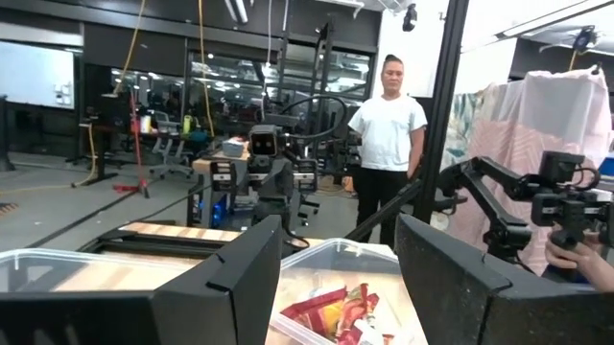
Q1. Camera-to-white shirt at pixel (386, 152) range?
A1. ~2.20 metres.

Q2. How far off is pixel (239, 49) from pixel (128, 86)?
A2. ~1.66 metres.

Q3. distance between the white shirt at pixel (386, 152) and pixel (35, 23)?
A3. ~4.98 metres.

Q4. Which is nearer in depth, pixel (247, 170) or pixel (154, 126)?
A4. Pixel (247, 170).

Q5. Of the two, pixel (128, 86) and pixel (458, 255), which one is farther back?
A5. Pixel (128, 86).

